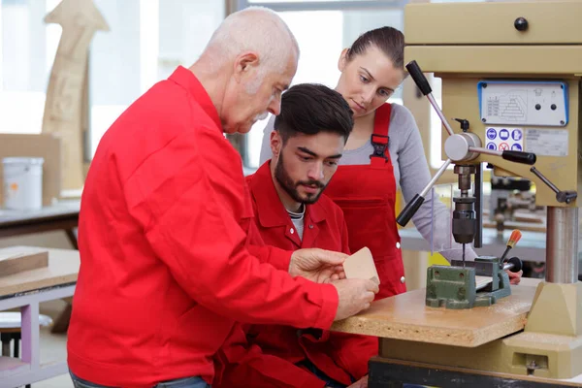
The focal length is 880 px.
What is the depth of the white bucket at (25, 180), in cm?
502.3
